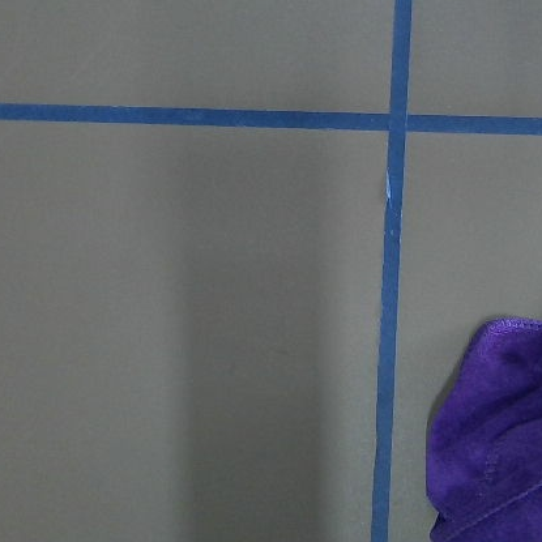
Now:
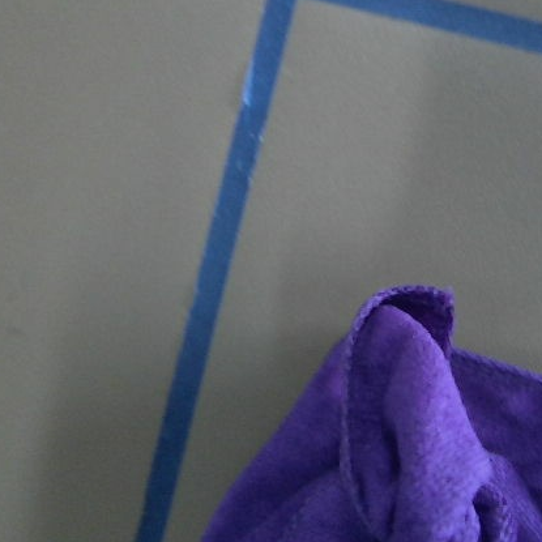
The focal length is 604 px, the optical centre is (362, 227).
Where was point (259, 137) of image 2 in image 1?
[400, 215]
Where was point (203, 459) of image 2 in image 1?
[405, 402]
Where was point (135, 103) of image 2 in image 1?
[325, 210]
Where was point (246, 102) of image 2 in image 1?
[389, 197]
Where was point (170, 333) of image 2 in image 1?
[372, 335]
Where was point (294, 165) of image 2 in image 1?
[423, 226]
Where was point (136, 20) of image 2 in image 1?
[316, 163]
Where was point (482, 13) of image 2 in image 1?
[513, 120]
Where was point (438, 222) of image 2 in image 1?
[512, 242]
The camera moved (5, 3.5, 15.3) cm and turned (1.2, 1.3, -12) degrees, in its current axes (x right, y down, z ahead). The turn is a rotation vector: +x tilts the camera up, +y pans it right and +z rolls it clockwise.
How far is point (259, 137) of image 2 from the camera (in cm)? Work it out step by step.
Same point in image 1: (400, 215)
Lens distortion: small
Corrected for the turn = (400, 215) rotated by (-1.2, -1.3, 12) degrees = (387, 234)
Shift in x = 387 - 259 = 128 px
Pixels from centre = 387 - 362 = 25 px
Depth = (focal length * move right - pixels from centre * move ahead) / shift = (604 * 5 - 25 * 15.3) / 128 = (3020 - 382.5) / 128 = 2637.5 / 128 = 20.6 cm
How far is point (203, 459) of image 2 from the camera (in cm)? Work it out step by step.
Same point in image 1: (405, 402)
Lens distortion: small
Corrected for the turn = (405, 402) rotated by (-1.2, -1.3, 12) degrees = (353, 419)
Shift in x = 353 - 203 = 150 px
Pixels from centre = 353 - 362 = -9 px
Depth = (focal length * move right - pixels from centre * move ahead) / shift = (604 * 5 - (-9) * 15.3) / 150 = (3020 - (-137.7)) / 150 = 3157.7 / 150 = 21.1 cm
